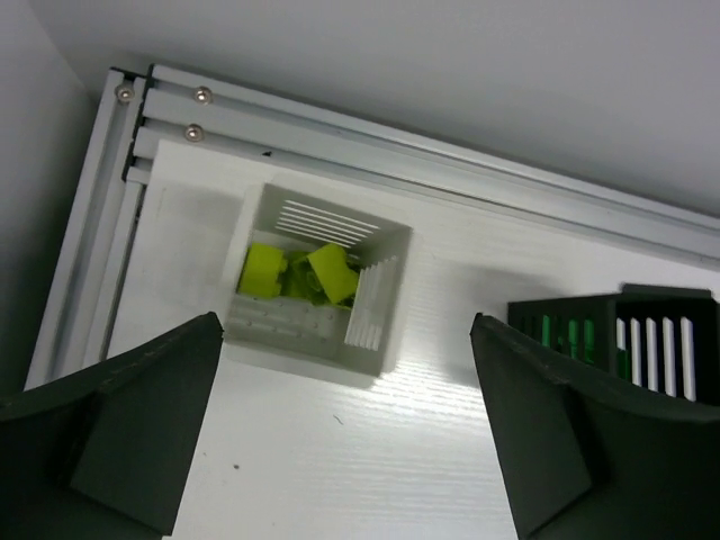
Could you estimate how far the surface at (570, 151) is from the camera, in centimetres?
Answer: 37.5 cm
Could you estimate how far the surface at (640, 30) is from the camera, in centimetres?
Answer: 24.4 cm
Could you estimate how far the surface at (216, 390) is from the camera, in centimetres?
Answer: 28.1 cm
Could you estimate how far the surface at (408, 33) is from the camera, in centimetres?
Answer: 27.2 cm
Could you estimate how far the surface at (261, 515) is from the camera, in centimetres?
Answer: 27.9 cm
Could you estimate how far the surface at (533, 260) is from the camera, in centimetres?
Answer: 35.5 cm
